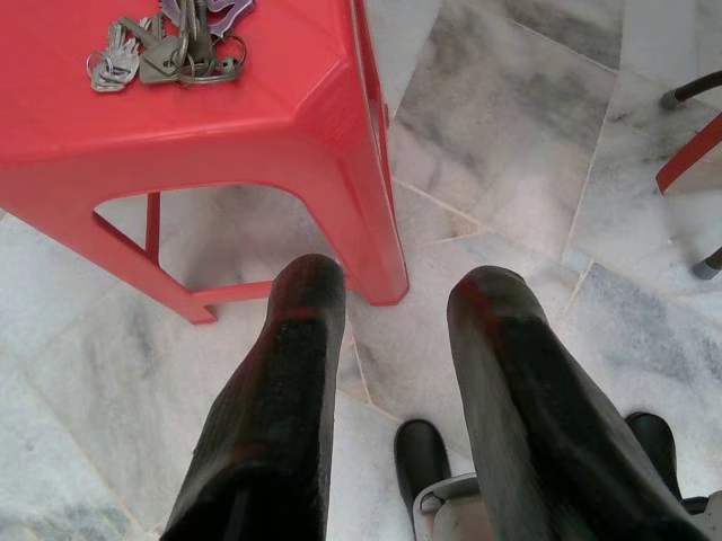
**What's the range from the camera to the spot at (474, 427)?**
Its depth is about 8.8 cm.

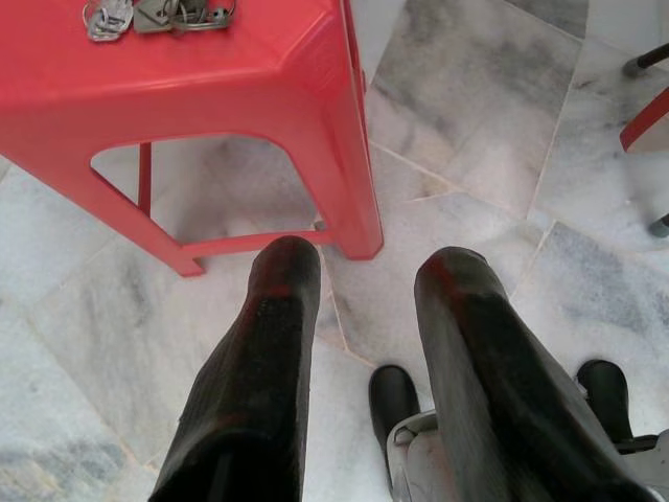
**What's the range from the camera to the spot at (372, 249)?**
Its depth is about 63.3 cm.

